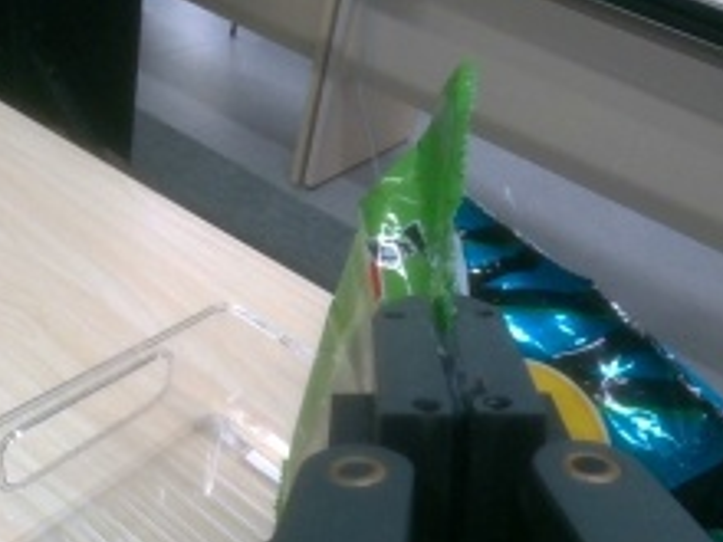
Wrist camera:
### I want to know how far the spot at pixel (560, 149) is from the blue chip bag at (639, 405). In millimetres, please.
1438 mm.

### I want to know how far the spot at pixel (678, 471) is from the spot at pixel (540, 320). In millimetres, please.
52 mm.

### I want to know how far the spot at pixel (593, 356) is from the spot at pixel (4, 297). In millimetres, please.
360 mm.

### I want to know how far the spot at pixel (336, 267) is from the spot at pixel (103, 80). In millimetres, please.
624 mm.

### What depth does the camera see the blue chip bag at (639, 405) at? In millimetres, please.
170 mm.

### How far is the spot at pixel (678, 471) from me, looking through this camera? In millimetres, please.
161 mm.

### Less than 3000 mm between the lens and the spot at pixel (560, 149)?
Yes.

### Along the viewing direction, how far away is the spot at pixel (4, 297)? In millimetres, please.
420 mm.

